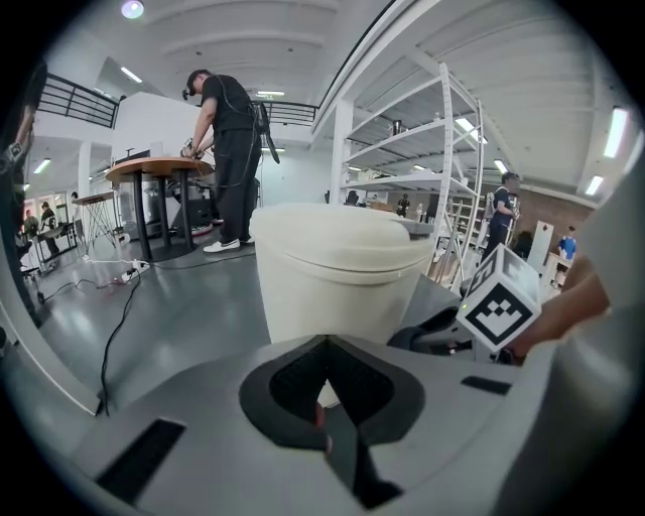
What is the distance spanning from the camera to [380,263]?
103mm

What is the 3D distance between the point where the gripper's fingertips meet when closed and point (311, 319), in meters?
0.030

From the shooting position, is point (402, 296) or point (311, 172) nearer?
point (402, 296)

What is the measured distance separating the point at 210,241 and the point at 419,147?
249.8 centimetres

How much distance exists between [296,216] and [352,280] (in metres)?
0.073

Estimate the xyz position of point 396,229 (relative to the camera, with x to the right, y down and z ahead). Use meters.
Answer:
(0.057, -0.024, 0.113)

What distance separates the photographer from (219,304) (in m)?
0.578

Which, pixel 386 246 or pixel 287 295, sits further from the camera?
pixel 287 295

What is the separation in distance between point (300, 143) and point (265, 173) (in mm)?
1630

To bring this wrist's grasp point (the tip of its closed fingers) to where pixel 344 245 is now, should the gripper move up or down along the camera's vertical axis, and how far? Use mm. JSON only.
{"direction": "up", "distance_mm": 63}

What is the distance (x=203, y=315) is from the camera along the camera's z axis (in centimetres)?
49.7

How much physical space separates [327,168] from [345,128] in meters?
3.441

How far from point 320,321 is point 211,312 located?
0.630 m

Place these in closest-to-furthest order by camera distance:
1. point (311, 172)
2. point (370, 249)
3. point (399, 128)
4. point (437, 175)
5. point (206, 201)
point (370, 249) → point (437, 175) → point (399, 128) → point (206, 201) → point (311, 172)

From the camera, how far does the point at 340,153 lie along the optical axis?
7.623 ft

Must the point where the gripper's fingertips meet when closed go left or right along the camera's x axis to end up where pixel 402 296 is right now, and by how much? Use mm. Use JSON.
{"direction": "right", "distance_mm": 73}

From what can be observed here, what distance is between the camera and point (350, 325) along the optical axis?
0.126 meters

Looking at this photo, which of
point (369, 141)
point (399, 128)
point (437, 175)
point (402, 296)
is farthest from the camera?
point (369, 141)

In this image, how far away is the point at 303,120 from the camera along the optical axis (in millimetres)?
3882

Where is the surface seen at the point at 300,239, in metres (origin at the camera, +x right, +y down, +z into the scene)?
(-0.018, -0.015, 0.115)

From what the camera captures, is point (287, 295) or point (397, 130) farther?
point (397, 130)

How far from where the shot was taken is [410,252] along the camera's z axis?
116 millimetres

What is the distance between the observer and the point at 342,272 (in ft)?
0.338

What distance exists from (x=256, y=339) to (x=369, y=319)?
47.2cm

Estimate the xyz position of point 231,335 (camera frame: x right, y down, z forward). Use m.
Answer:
(-0.322, 0.263, 0.447)

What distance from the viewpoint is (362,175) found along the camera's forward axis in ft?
6.640

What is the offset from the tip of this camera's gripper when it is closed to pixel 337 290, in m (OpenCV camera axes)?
(0.002, -0.030, 0.002)
